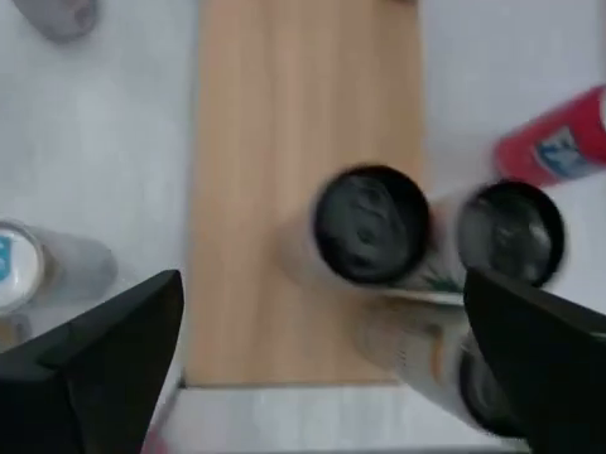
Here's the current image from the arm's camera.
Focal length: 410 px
How far must the end effector travel sideways and vertically to aim directly at the tall can at pixel (602, 133) in mm? Answer in a sentence. The lateral and vertical move bringing the gripper in line with the tall can at pixel (602, 133) is 216 mm right and 17 mm up.
100 mm forward along the gripper axis — would that still leave it short of the tall can at pixel (602, 133)? Write 1 for yes and 0 for no. 1
